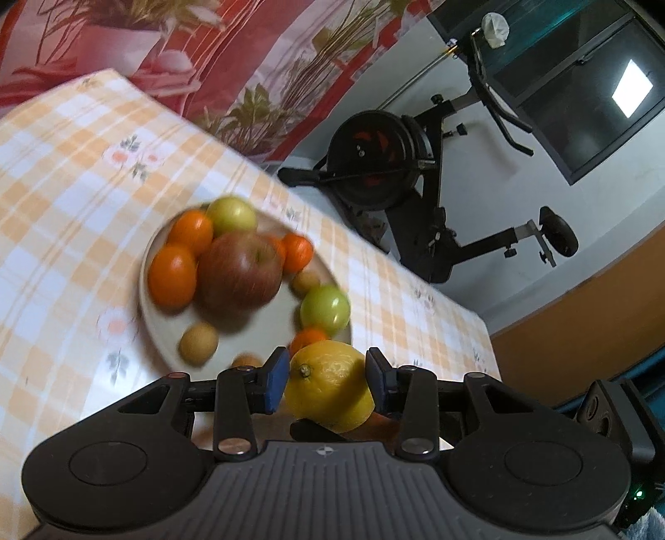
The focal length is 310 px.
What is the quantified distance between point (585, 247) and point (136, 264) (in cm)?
157.2

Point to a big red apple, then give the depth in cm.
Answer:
[239,272], 20.6 cm

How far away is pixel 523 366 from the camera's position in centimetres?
79.6

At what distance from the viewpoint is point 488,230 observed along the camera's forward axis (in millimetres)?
1321

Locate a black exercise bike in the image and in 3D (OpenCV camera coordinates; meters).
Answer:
(399, 175), at (0.316, -0.453, 1.244)

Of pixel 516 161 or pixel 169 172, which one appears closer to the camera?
pixel 169 172

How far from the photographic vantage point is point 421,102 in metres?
1.375

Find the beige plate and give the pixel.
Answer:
(160, 332)

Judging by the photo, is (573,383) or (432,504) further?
(573,383)

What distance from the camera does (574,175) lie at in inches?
41.64

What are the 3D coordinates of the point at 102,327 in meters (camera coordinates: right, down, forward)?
(-0.153, 0.032, 0.171)

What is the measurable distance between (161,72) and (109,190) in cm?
33.7

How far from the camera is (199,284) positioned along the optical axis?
21.5 centimetres

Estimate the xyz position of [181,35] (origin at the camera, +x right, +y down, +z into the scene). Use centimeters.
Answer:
(-23.5, -40.1, 34.4)

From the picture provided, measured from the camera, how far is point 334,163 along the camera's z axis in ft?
4.674

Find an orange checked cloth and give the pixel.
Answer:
[62, 187]

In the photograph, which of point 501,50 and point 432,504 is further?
point 501,50

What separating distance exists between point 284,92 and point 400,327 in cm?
63.7

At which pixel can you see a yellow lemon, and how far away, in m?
[331, 384], 0.147 m

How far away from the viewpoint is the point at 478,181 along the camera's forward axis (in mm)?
1304

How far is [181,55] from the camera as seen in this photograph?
387mm

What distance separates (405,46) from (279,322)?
1.432 metres
